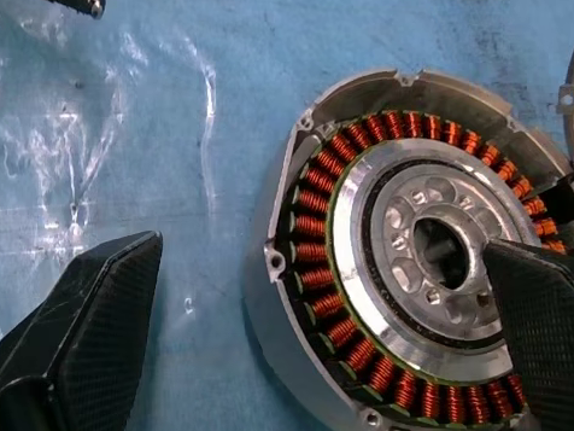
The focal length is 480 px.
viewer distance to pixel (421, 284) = 11 centimetres
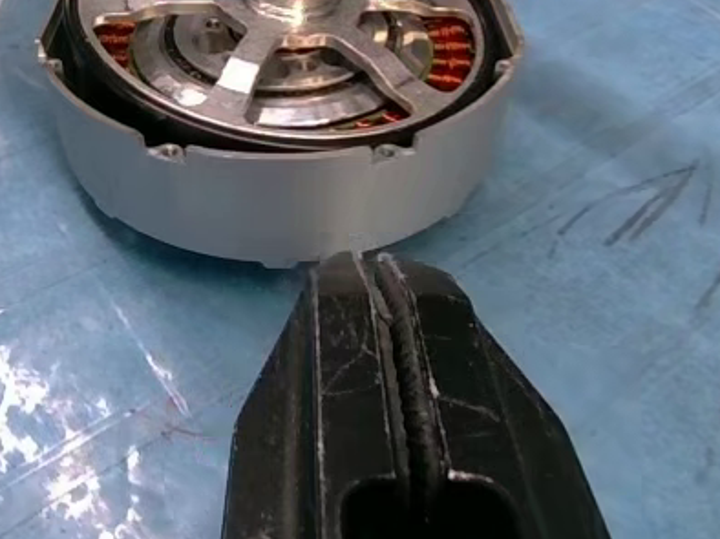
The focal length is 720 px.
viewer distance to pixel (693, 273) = 15 centimetres
